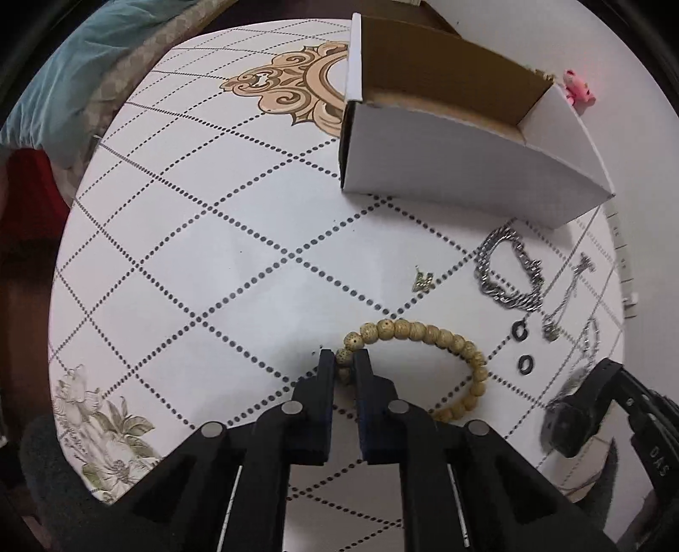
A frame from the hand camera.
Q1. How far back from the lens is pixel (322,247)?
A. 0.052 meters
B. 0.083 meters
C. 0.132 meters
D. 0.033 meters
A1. C

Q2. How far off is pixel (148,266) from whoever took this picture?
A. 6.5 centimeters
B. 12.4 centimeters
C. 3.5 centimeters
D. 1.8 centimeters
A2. B

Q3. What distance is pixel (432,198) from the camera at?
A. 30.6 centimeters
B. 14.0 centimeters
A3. B

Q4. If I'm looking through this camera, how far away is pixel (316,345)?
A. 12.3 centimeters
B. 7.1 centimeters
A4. A

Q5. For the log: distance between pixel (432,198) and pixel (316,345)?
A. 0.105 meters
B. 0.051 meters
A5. A

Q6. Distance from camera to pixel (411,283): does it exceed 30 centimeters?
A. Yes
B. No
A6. B

